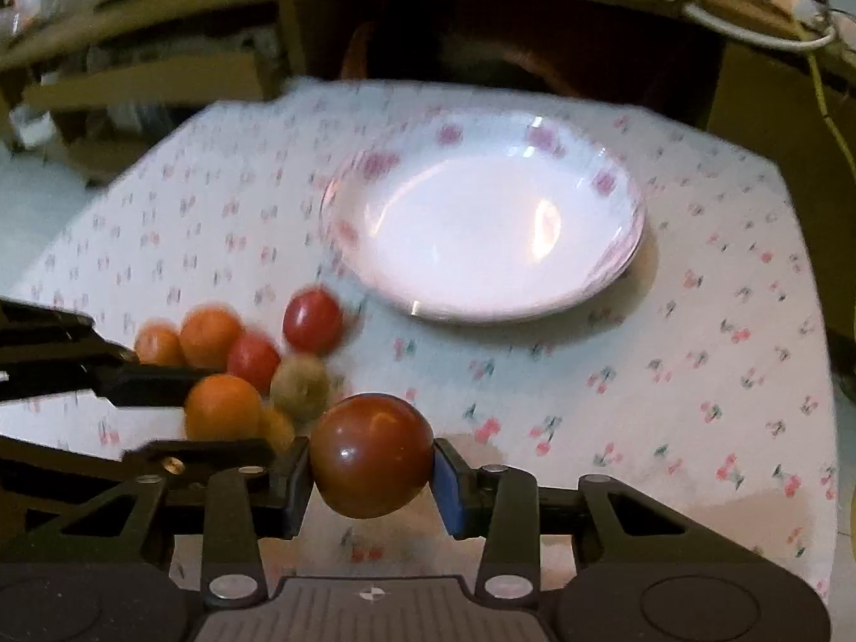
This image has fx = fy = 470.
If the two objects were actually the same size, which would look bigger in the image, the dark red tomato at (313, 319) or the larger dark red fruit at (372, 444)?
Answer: The larger dark red fruit
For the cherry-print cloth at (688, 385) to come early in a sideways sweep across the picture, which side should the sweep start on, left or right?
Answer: Right
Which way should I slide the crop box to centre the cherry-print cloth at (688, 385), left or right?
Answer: Right
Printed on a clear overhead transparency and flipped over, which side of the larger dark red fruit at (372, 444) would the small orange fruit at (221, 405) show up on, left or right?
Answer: Right
